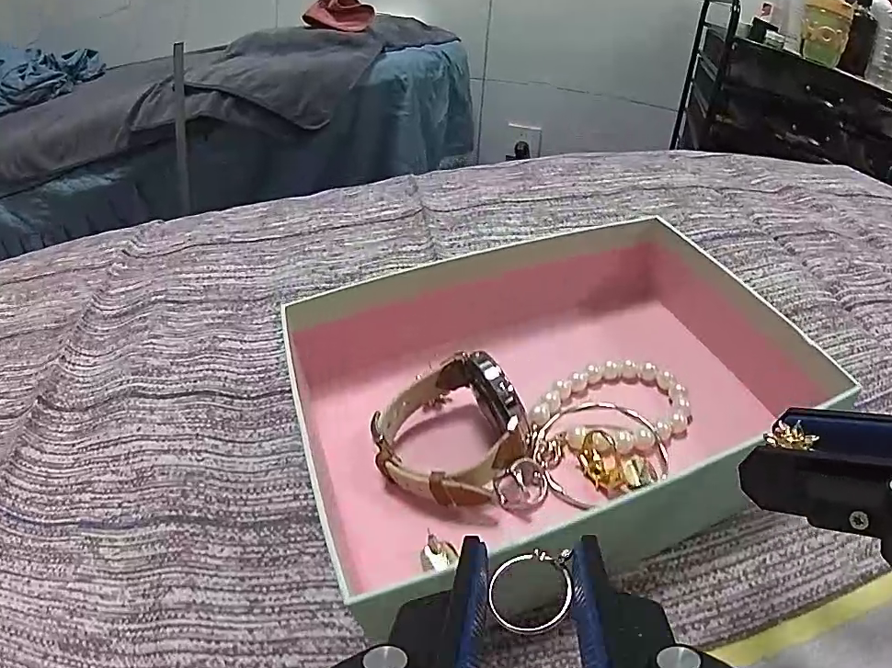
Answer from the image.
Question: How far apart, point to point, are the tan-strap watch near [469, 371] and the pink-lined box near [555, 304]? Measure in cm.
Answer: 8.4 cm

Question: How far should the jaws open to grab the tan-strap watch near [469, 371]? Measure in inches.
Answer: 2.3 in

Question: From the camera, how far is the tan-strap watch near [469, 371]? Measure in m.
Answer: 0.225 m

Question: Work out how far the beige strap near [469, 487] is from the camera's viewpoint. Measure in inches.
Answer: 8.0 in

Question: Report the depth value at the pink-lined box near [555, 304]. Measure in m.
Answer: 0.289 m

